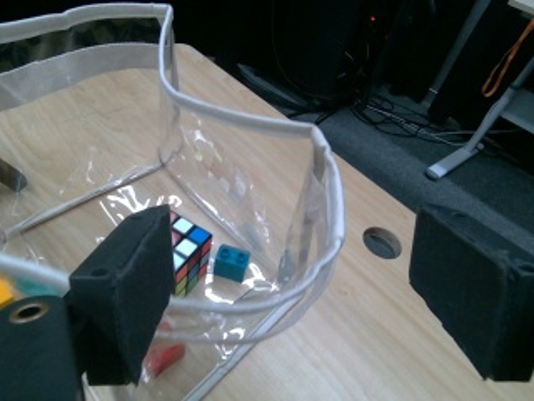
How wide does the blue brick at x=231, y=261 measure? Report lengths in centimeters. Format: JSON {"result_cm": 3.2}
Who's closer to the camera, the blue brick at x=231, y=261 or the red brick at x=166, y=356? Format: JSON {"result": "red brick"}
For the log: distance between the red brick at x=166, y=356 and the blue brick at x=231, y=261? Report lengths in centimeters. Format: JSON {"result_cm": 10.1}
